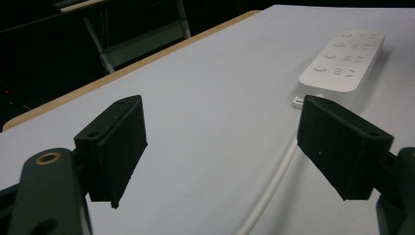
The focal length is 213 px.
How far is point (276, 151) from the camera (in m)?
0.238
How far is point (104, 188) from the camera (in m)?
0.075
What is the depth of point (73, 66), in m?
1.714
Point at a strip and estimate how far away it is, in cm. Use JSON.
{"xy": [344, 61], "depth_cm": 29.8}
